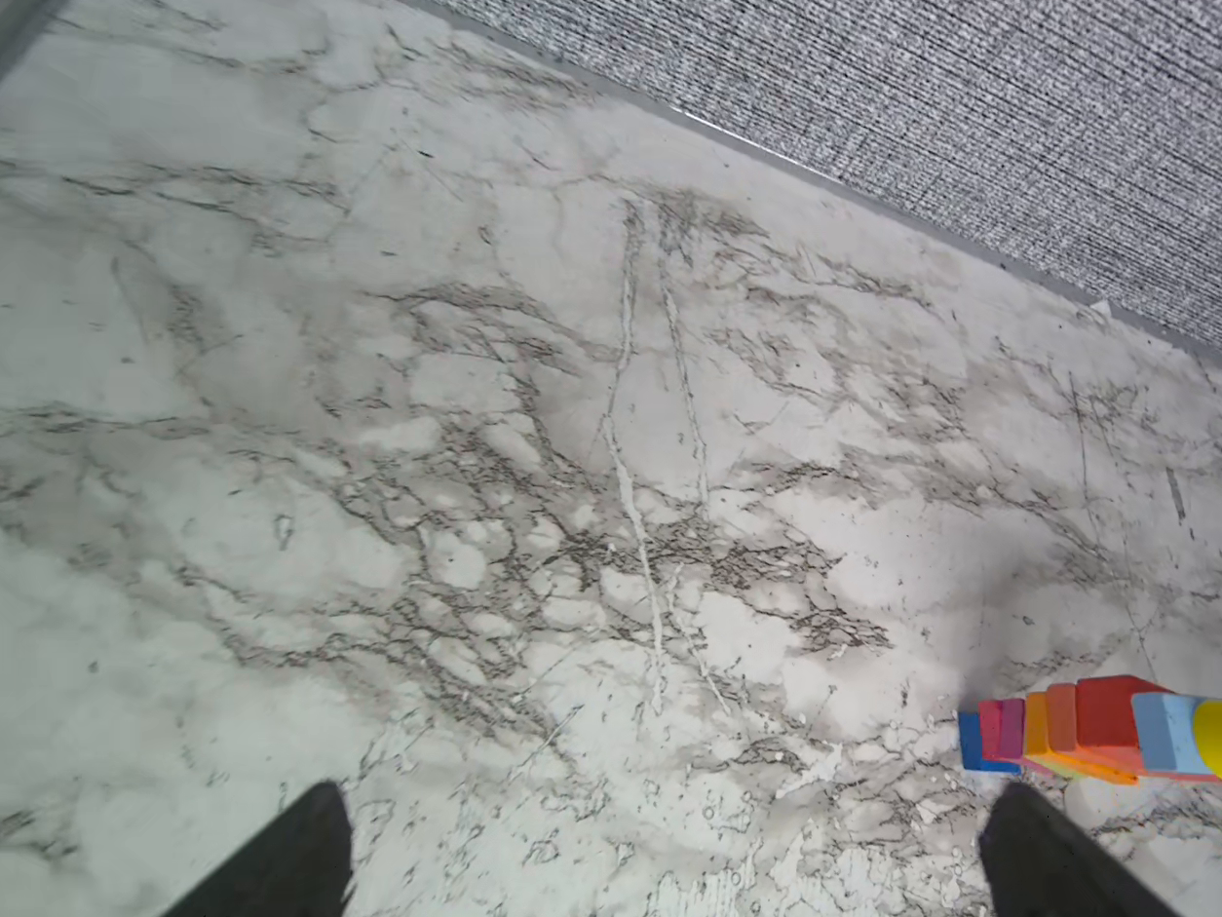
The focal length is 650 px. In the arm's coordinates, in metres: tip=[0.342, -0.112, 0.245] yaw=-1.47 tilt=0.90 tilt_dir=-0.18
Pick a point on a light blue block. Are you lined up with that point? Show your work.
Light blue block: pixel (1162, 713)
Spot straight below the gripper: (485, 764)
Offset right in the picture ≈ 0.263 m
Offset up in the picture ≈ 0.017 m
Picture right, in the arm's axes = (cos(yaw), sin(yaw)) = (cos(-1.47), sin(-1.47)) = (0.101, -0.995)
Picture up, in the arm's axes = (-sin(yaw), cos(yaw)) = (0.995, 0.101)
Move = offset right × picture right + offset up × picture up = 0.263 × (0.101, -0.995) + 0.017 × (0.995, 0.101) = (0.043, -0.260) m
Target = tip + move = (0.342, -0.112) + (0.043, -0.260) = (0.385, -0.372) m
Length of the move = √(0.043² + (-0.260)²) = 0.264 m
Lined up (within 0.02 m)? 0.264 ≥ 0.02, so no
